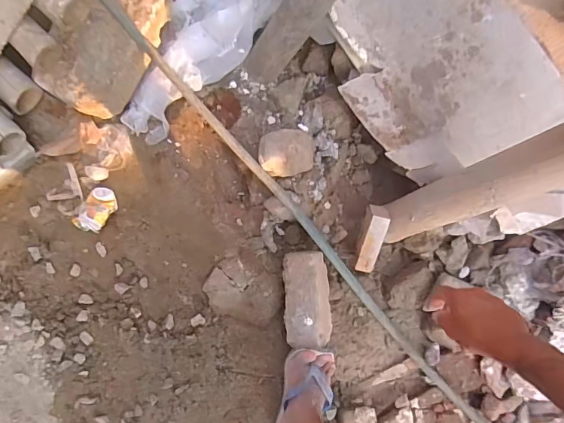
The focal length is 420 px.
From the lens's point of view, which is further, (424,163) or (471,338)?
(424,163)

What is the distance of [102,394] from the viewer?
85.5 centimetres

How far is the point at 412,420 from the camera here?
92.0cm

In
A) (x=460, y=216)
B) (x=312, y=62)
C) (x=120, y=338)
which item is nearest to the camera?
(x=460, y=216)

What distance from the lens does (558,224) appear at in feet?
2.897

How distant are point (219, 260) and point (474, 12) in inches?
26.36

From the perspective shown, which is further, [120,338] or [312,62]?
[312,62]

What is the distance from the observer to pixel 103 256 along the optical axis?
3.019 ft

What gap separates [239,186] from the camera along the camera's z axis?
3.286 feet

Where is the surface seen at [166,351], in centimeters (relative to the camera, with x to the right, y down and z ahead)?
(-25.7, 31.0, 89.3)

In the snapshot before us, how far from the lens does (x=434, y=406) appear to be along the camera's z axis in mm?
945

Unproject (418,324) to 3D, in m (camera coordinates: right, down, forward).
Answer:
(0.302, 0.256, 0.973)

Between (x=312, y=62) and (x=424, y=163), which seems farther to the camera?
(x=312, y=62)

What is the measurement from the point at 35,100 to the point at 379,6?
76.5 cm

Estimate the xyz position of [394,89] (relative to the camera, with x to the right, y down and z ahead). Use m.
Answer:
(0.218, -0.236, 0.890)

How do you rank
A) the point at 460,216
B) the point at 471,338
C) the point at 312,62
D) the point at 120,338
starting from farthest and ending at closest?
the point at 312,62 > the point at 120,338 > the point at 460,216 > the point at 471,338

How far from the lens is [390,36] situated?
0.878 meters

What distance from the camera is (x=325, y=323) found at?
914 millimetres

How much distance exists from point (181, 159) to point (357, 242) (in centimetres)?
44.6

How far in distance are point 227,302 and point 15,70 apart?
691 mm

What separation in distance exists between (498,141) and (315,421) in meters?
0.628

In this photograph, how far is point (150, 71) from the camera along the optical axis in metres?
0.961

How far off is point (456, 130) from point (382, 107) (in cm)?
14.5
